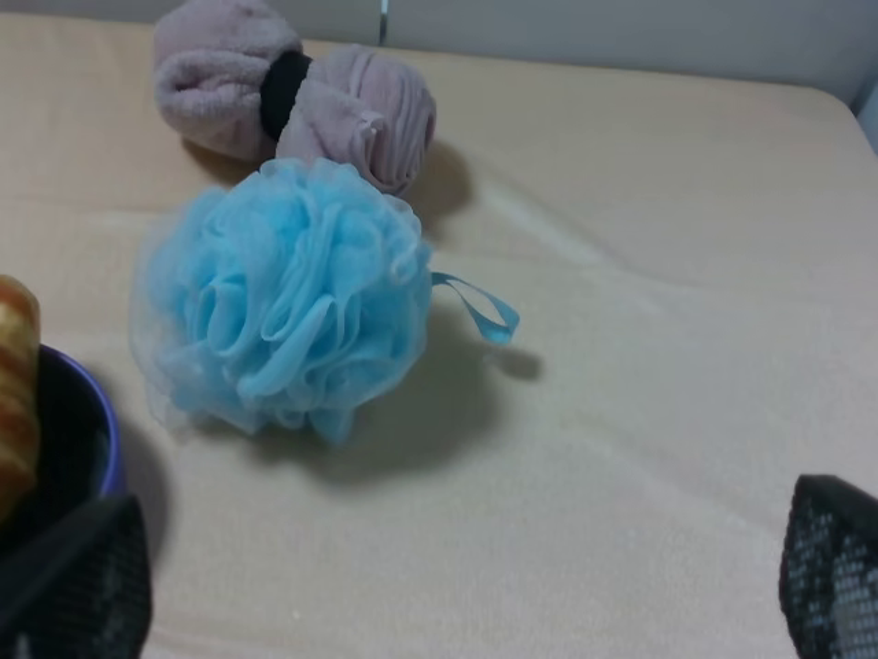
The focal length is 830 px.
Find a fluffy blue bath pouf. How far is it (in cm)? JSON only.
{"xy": [281, 304], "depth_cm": 36.0}
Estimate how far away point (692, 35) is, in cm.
66.3
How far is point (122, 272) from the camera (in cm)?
48.2
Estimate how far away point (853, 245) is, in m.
0.57
